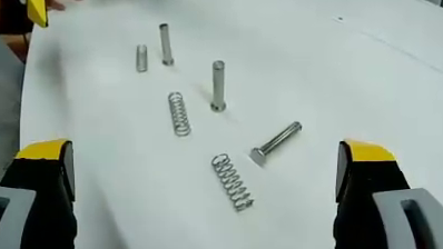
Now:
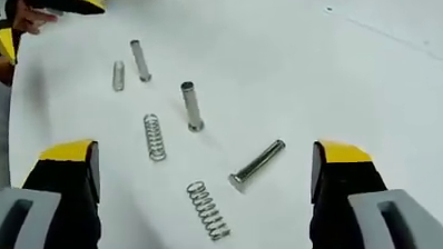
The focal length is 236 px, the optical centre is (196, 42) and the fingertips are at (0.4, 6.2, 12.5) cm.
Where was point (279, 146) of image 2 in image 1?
[297, 127]
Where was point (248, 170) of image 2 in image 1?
[269, 146]
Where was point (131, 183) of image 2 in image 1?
[156, 155]
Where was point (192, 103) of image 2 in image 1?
[219, 83]
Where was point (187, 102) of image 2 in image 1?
[215, 82]
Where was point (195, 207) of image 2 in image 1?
[219, 178]
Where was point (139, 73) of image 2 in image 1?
[163, 57]
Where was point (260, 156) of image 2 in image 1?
[279, 135]
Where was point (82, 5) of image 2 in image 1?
out of view
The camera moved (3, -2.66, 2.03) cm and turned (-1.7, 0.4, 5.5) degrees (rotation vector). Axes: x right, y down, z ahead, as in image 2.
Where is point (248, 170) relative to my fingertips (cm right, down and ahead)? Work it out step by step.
In image 1: (269, 146)
Lens distortion: too large to triangulate
Depth ≈ 17.8 cm
Right of the camera ≈ 4.5 cm
Down from the camera ≈ 11.1 cm
Offset = (right, down, depth) − fingertips = (4.5, 11.1, 17.8) − (0.4, 6.2, 12.5) = (4.1, 4.9, 5.3) cm
If I closed now, would that point be between the fingertips? no
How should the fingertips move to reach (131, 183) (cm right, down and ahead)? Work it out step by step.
In image 1: (156, 155)
Lens distortion: too large to triangulate
Depth ≈ 18.0 cm
Right of the camera ≈ -5.9 cm
Down from the camera ≈ 12.9 cm
Offset = (right, down, depth) − fingertips = (-5.9, 12.9, 18.0) − (0.4, 6.2, 12.5) = (-6.3, 6.7, 5.5) cm
If I closed now, would that point be between the fingertips? no
